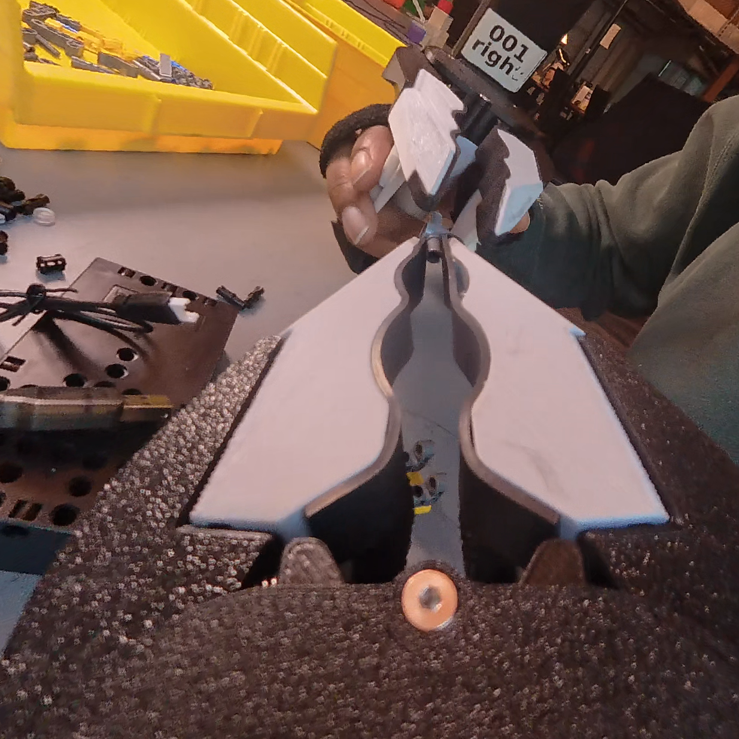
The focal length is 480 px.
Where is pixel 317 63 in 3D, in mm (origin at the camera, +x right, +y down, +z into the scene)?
(-40, -242, 355)

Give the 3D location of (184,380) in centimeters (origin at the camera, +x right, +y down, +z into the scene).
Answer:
(-6.3, 0.1, 18.5)

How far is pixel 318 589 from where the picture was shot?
59mm

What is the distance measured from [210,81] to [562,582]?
46.7 cm

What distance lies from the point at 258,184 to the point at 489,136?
0.20m

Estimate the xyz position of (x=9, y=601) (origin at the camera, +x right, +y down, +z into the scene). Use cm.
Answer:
(-8.9, 5.6, 15.0)

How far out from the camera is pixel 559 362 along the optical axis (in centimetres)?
8.7

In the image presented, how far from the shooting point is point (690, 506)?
0.209 ft

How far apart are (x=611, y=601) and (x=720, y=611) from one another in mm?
14

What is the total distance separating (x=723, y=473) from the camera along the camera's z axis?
66 mm

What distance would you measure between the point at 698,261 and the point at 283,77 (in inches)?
13.54

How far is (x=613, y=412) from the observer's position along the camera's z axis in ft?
0.25

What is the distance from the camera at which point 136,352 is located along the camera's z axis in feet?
0.60

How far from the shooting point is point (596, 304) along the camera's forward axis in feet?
1.35

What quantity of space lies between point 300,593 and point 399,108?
171 millimetres

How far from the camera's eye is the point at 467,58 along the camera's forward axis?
24.1 centimetres

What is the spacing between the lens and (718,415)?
0.23 meters
